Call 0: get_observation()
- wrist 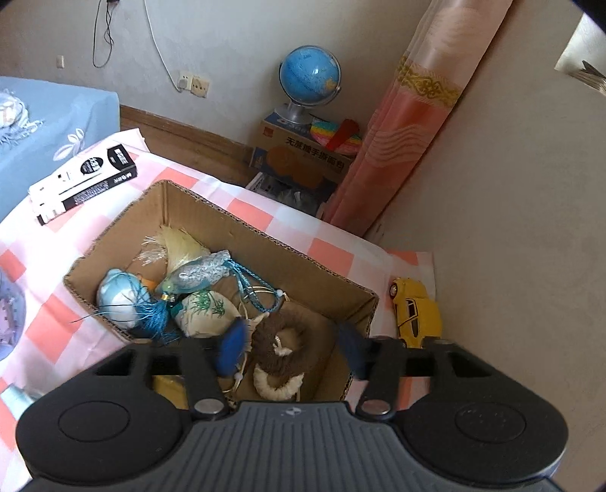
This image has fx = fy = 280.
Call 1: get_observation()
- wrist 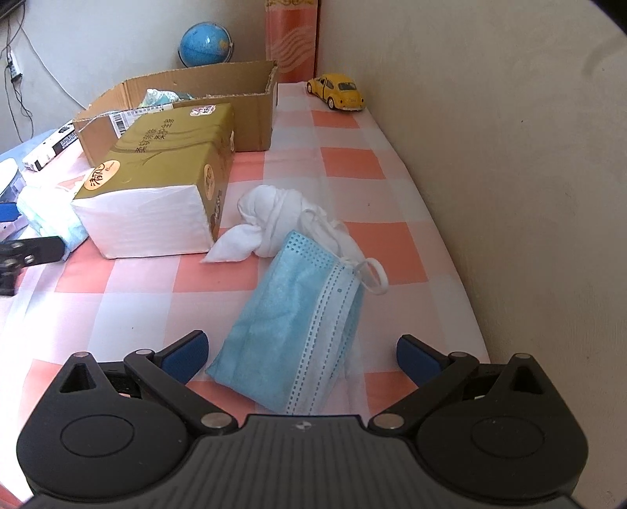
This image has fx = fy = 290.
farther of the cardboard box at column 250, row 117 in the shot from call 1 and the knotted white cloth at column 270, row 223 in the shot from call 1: The cardboard box.
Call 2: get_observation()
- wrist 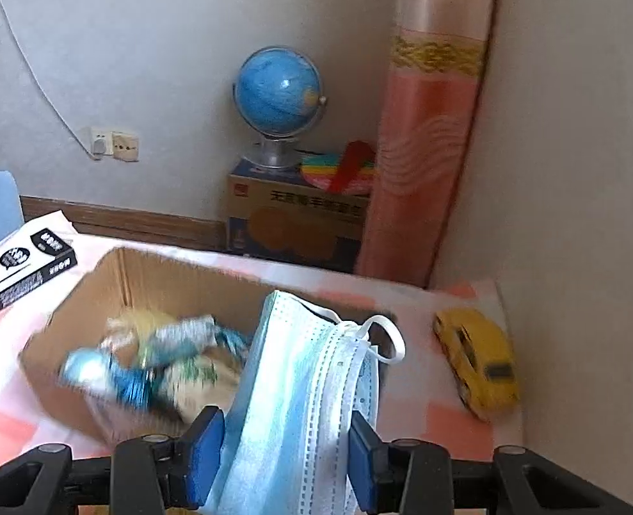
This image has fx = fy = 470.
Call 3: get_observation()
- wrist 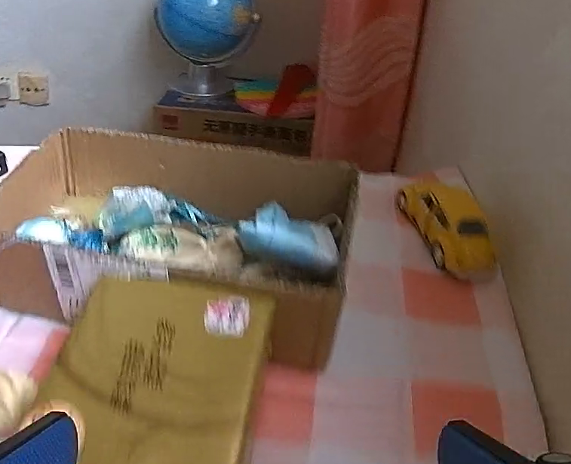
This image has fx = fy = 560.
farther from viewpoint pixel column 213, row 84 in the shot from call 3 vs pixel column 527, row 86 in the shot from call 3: Pixel column 213, row 84 in the shot from call 3.
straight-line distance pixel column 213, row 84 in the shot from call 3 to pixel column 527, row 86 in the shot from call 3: 35 inches.
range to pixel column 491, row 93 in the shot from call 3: 20 inches.
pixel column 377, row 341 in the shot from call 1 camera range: 6 inches.
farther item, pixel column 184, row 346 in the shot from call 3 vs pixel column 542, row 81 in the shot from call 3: Pixel column 542, row 81 in the shot from call 3.
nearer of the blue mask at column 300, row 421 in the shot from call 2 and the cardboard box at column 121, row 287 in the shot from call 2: The blue mask.
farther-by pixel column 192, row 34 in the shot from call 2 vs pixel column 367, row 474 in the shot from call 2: 41 inches.
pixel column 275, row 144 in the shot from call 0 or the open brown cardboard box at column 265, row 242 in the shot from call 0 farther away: Pixel column 275, row 144 in the shot from call 0.
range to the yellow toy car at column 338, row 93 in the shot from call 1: 13 inches.
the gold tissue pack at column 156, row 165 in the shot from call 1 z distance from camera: 6 inches.
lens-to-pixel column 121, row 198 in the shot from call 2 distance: 56 inches.
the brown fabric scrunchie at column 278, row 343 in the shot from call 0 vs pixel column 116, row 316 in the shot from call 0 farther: The brown fabric scrunchie at column 278, row 343 in the shot from call 0.
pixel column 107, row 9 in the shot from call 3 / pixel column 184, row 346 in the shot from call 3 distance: 47 inches.
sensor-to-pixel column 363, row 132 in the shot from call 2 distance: 48 inches.
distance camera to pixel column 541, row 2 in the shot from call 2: 18 inches.
